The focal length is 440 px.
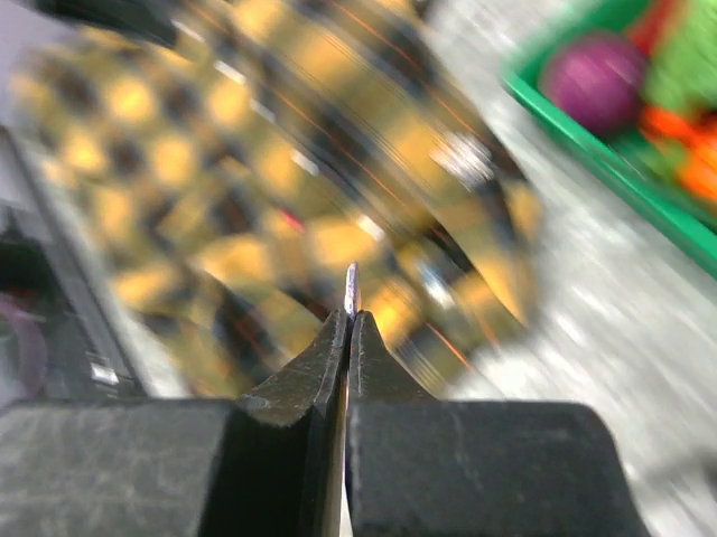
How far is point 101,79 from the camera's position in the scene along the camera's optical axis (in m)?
0.592

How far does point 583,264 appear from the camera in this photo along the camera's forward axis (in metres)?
0.350

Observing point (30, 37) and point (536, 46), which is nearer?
point (536, 46)

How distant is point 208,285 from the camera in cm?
37.2

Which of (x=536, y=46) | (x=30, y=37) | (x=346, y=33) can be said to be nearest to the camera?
(x=536, y=46)

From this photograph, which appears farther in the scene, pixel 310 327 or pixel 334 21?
pixel 334 21

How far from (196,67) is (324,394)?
56.8cm

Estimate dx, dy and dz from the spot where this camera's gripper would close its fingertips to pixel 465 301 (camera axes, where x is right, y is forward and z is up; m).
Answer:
(0.087, 0.219, -0.011)

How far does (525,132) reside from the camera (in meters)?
0.389

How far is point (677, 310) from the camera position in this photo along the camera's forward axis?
32.2 centimetres

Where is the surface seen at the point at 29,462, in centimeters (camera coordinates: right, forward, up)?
(-2.4, 3.1, -1.4)

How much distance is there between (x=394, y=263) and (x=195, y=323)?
0.614ft

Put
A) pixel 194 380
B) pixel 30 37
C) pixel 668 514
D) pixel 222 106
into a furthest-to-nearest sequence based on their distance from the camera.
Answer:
pixel 30 37 → pixel 222 106 → pixel 194 380 → pixel 668 514

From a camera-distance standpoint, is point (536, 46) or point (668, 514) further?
point (536, 46)

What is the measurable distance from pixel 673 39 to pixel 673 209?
0.125m

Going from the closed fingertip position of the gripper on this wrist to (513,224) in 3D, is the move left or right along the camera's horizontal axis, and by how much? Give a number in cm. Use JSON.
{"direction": "right", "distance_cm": 11.1}

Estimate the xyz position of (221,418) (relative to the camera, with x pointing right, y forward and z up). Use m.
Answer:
(-0.011, 0.033, -0.012)

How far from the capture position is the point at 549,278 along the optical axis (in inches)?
14.04

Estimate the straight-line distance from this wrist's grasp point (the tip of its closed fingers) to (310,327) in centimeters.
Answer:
21.2

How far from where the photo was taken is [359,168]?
40.0 cm

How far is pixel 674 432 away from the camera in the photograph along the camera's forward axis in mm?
306

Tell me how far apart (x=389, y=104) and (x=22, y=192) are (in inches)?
21.65

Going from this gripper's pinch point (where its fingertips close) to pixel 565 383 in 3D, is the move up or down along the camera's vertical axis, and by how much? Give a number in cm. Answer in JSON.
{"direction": "down", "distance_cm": 7.2}

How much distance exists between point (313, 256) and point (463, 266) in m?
0.129

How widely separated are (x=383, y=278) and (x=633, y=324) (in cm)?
19.5

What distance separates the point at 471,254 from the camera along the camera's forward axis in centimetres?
32.2

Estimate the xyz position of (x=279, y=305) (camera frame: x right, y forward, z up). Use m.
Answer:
(-0.071, 0.356, -0.032)
